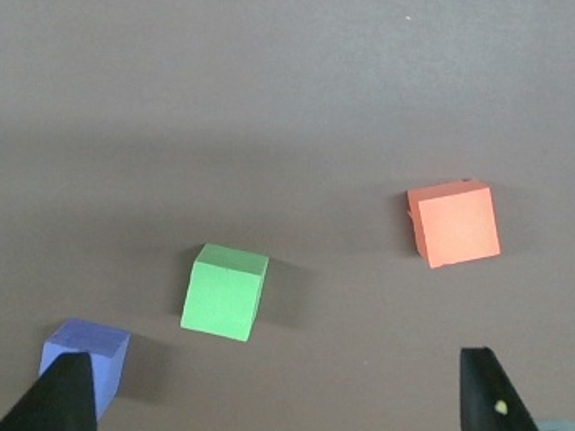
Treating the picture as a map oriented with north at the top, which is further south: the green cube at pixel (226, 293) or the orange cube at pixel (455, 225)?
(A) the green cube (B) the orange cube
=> (A)
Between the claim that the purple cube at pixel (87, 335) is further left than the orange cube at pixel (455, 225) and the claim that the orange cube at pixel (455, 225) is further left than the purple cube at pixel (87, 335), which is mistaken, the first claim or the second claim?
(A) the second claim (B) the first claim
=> (A)
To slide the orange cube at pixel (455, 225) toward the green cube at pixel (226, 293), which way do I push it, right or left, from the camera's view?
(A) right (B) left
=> (B)
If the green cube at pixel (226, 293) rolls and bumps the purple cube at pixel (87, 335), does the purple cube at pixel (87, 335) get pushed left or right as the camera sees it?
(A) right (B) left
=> (B)
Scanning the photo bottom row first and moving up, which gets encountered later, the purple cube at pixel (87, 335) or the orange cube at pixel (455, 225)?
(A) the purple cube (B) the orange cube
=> (B)
